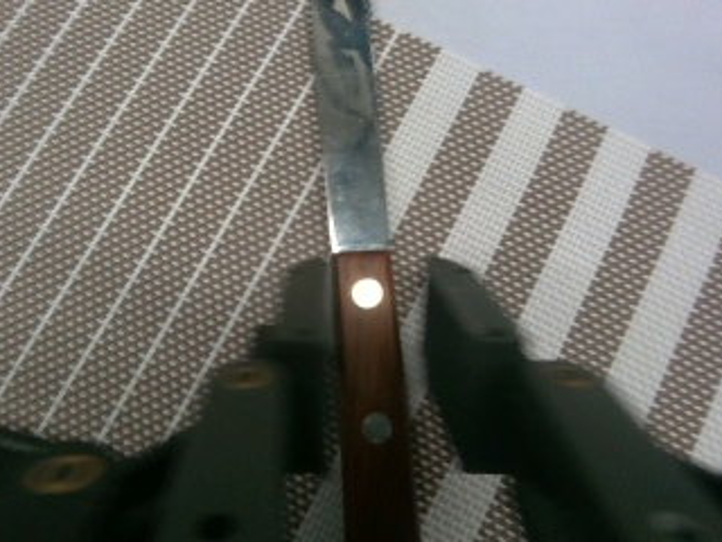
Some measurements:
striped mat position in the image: (82,170)
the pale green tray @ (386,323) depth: not in view
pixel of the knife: (366,281)
